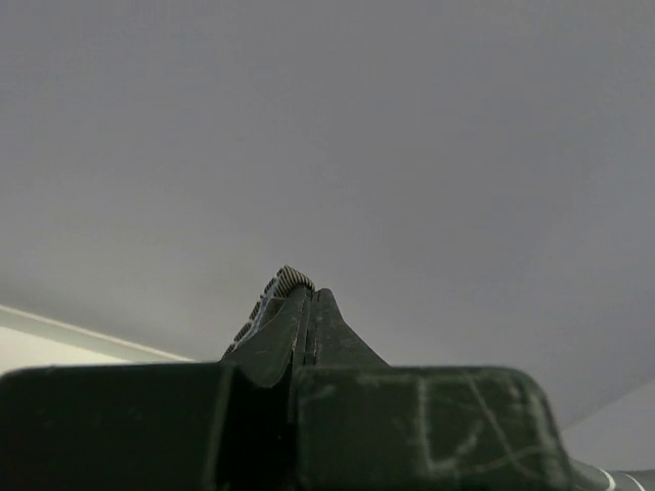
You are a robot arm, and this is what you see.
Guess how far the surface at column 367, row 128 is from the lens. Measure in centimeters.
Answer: 41.8 cm.
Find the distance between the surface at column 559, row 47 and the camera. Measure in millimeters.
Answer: 383 mm.
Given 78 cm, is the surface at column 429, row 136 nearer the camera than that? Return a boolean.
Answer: True
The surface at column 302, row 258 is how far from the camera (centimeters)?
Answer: 51.1 cm.
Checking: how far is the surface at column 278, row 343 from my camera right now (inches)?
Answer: 3.6 in.
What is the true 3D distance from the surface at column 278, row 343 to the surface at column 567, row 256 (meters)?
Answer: 0.562 m.
